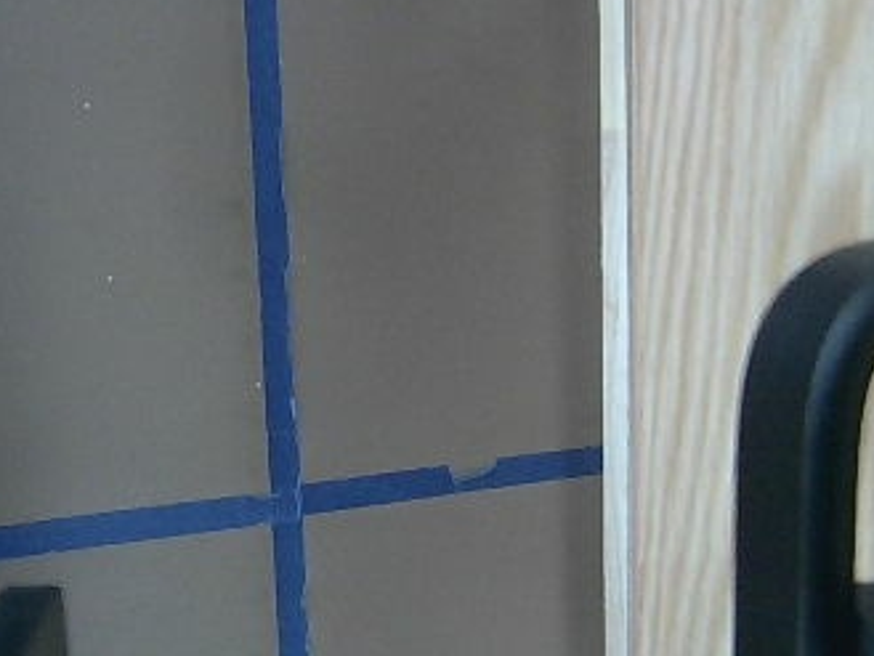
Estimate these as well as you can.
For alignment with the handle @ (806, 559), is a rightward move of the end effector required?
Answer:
Yep
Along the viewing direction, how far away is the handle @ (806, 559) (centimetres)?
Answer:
13.6
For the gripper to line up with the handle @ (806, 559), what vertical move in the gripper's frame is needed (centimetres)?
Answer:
up by 1.6
